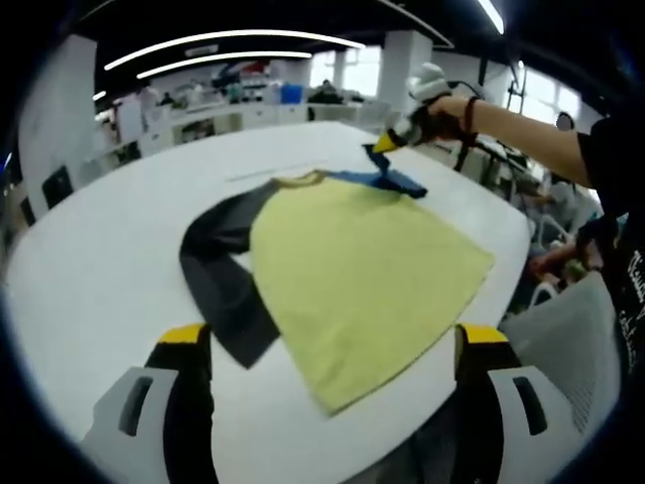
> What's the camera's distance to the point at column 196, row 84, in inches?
143.8 in
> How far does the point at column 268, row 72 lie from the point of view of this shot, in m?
4.349 m
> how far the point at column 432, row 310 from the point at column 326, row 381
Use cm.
15.3 cm
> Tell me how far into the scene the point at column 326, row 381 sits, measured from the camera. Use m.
0.166 m
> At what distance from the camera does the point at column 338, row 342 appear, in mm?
199 mm
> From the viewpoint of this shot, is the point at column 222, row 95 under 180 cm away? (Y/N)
N
